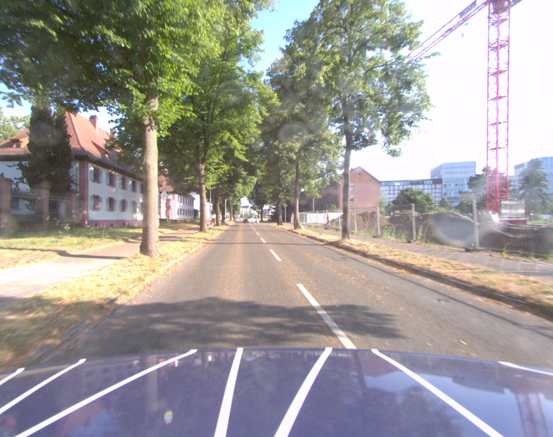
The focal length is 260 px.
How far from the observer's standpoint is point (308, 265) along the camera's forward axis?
9.32 m

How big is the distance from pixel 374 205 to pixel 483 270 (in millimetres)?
57459

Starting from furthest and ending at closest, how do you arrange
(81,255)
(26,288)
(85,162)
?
(85,162)
(81,255)
(26,288)

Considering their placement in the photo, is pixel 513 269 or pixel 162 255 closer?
pixel 513 269

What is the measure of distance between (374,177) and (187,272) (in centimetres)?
6200

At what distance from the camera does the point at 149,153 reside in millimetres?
7977

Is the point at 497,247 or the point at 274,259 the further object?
the point at 497,247

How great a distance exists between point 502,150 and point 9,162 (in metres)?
72.3

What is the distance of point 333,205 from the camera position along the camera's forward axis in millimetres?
66634

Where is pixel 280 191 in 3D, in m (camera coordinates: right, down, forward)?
(0.25, -3.75, 36.26)

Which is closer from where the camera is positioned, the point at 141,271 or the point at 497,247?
the point at 141,271

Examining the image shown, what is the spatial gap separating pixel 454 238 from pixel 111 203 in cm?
3467

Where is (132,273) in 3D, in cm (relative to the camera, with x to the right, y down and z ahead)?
(-393, 150, 664)

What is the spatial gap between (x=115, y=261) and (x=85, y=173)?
20737 millimetres

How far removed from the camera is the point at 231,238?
18408 mm

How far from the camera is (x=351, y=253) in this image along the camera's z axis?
1216 centimetres

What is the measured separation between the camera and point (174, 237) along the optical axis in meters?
17.2

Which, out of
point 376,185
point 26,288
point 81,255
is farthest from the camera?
point 376,185

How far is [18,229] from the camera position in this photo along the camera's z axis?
15.4 metres

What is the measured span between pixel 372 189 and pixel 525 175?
56.3 metres

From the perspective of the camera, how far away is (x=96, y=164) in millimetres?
24799

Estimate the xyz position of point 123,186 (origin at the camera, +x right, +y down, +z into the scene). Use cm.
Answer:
(-2015, -416, 3165)

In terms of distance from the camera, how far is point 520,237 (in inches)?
852
